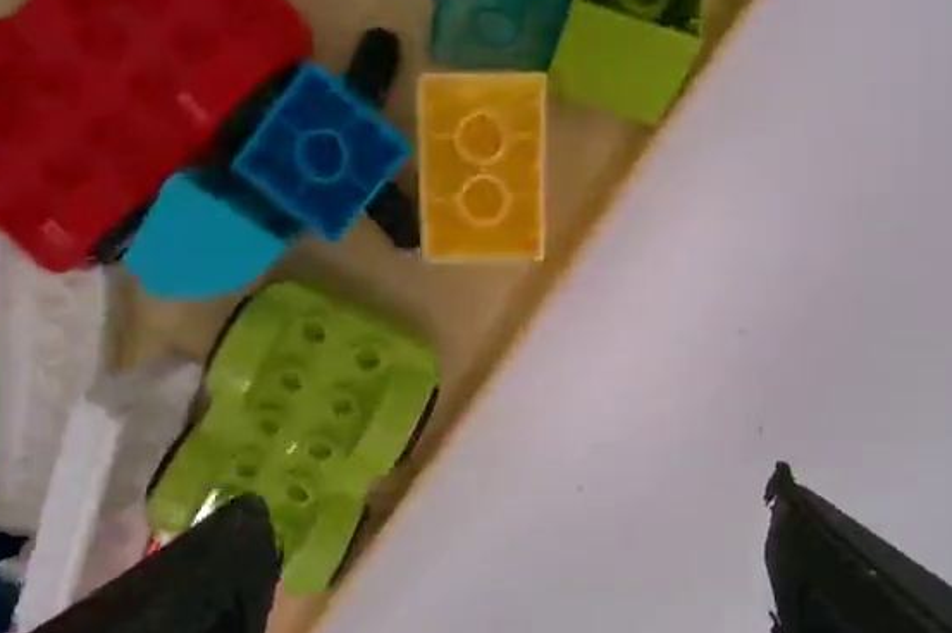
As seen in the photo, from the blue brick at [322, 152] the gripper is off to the right.
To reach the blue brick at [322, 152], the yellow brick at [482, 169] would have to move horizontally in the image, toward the left.
